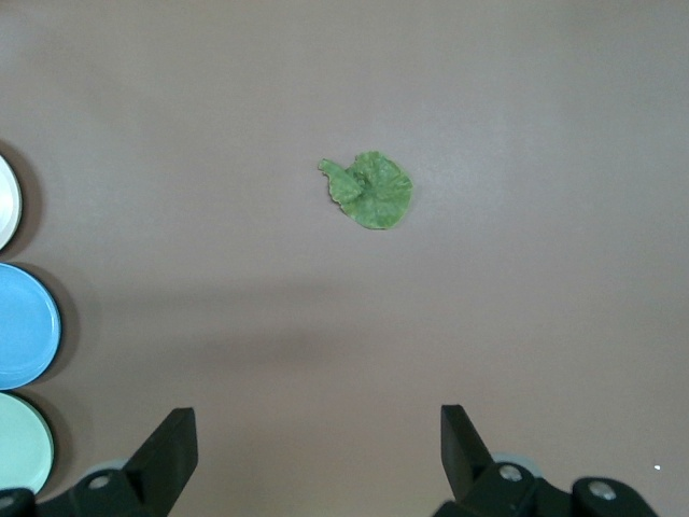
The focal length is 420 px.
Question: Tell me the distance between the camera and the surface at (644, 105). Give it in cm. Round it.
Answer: About 60 cm from the camera.

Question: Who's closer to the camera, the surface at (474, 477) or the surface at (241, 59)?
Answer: The surface at (474, 477) is nearer the lens.

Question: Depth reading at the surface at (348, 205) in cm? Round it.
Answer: It's 62 cm away.

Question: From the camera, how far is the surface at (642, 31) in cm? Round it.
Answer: Approximately 59 cm.

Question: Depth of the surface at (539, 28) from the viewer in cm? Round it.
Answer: Maybe 59 cm.

